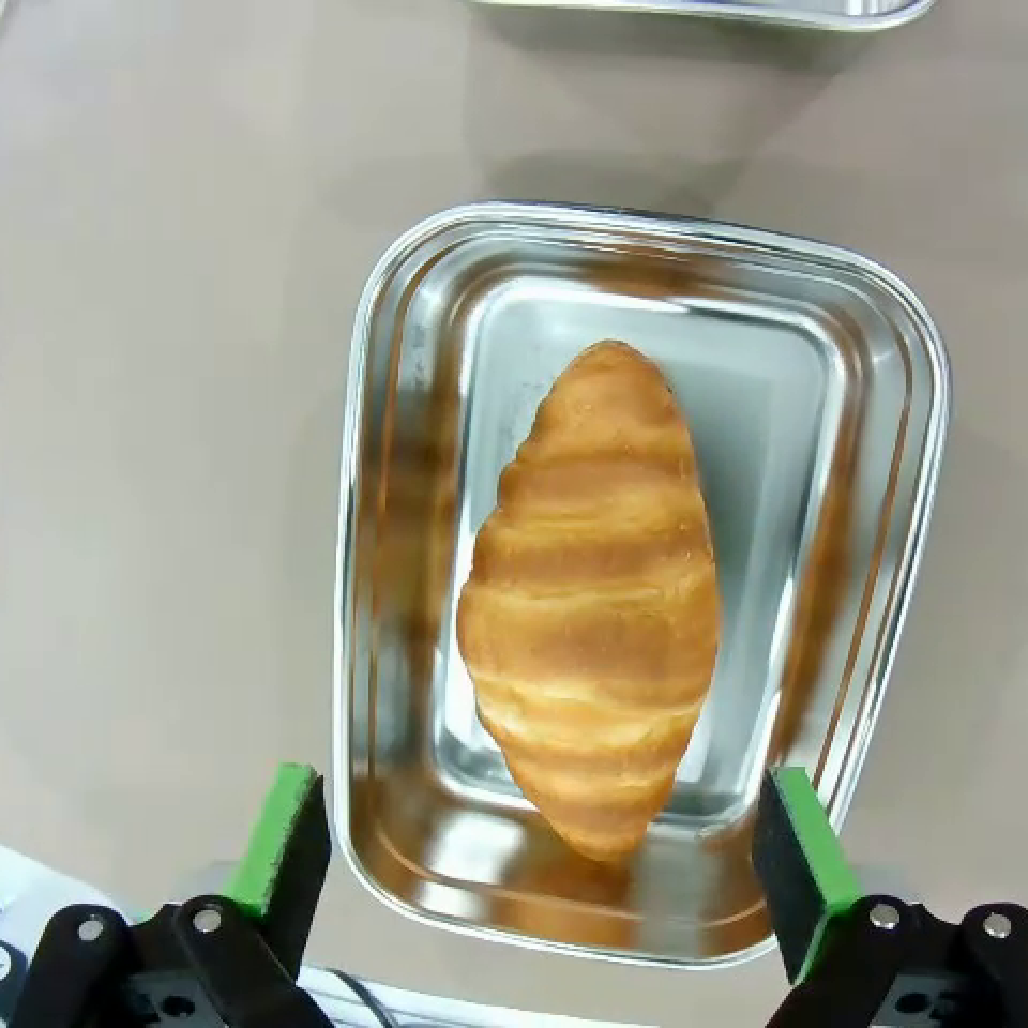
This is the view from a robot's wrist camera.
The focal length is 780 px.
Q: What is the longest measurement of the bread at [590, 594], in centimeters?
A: Looks like 12 cm.
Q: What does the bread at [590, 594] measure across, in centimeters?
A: Something like 6 cm.
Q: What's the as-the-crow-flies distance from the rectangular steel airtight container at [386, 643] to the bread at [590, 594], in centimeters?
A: 6 cm
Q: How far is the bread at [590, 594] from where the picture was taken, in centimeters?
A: Roughly 18 cm.
